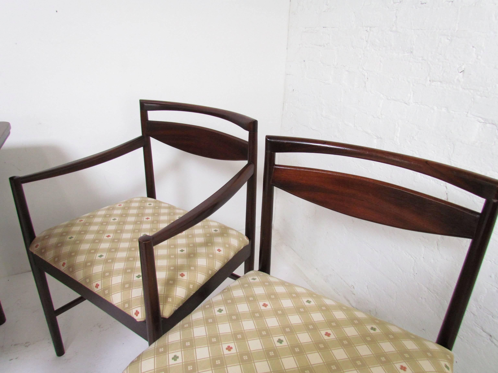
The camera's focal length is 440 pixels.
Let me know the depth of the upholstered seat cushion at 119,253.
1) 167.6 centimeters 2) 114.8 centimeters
2
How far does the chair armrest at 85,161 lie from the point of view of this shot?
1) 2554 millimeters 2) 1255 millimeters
2
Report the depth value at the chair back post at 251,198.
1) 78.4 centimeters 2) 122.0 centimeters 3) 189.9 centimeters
2
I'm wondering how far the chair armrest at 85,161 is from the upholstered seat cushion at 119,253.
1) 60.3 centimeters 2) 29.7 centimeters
2
